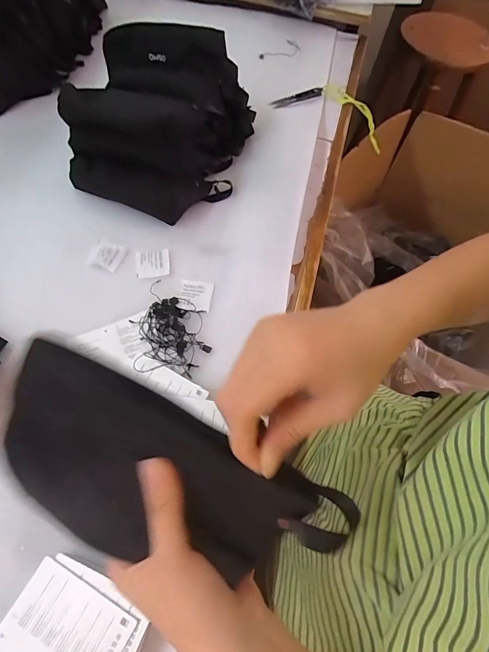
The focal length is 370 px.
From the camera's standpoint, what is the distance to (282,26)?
73.5 centimetres

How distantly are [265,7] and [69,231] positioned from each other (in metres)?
0.626

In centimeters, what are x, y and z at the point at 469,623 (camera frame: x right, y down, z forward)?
(11.5, 15.2, 19.1)

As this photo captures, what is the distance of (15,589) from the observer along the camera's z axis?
320 millimetres

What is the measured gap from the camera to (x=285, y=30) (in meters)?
0.731

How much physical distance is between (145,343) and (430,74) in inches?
49.07

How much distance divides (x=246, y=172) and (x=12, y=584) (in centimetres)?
53.7

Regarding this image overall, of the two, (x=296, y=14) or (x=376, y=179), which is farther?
(x=376, y=179)

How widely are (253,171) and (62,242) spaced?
0.931ft

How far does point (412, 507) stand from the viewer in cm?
26.1

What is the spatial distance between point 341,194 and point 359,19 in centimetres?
50.4

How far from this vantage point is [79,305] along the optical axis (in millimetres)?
446

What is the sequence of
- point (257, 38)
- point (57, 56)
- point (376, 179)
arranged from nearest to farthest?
point (57, 56)
point (257, 38)
point (376, 179)

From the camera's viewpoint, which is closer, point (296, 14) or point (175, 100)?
point (175, 100)

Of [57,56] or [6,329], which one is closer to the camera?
[6,329]

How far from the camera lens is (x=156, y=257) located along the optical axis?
0.474 meters

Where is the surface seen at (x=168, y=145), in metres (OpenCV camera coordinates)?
(-0.098, -0.232, 0.482)

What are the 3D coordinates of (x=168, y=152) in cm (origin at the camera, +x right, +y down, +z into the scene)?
(-9.9, -22.6, 48.6)

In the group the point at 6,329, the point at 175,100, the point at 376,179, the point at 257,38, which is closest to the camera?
the point at 6,329

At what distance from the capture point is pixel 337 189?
1.170 m

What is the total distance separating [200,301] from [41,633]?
0.326 m

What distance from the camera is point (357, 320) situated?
242 millimetres

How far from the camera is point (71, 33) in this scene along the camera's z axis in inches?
24.73
